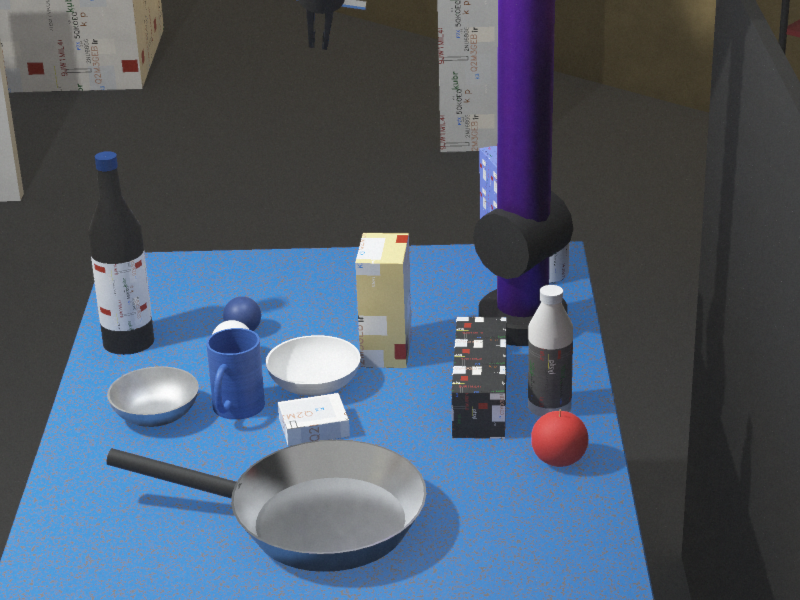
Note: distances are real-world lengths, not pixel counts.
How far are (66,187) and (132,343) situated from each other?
2162 millimetres

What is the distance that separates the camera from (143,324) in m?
2.481

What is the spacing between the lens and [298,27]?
559.0 centimetres

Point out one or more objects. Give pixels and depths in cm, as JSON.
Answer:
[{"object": "box", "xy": [313, 419], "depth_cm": 227.2}, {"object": "ball", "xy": [243, 312], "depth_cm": 249.6}]

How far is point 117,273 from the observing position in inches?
95.46

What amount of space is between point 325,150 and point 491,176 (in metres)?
2.129

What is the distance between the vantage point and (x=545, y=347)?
225.6 cm

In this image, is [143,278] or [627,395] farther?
[627,395]

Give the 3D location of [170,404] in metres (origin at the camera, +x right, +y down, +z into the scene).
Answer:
(-0.318, 0.145, 2.359)

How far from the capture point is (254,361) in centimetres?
230.1

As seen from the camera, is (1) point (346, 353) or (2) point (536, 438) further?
(1) point (346, 353)

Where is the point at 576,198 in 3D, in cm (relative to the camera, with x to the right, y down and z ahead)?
(45.6, -26.2, 440.1)

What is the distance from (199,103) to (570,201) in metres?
1.267

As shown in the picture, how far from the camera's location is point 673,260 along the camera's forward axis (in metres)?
4.086

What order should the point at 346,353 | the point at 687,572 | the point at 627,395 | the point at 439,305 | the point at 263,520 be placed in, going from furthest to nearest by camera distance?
1. the point at 627,395
2. the point at 687,572
3. the point at 439,305
4. the point at 346,353
5. the point at 263,520

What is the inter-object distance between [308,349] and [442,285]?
29.8 cm

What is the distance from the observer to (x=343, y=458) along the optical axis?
7.194 feet

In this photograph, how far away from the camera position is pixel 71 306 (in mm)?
3976
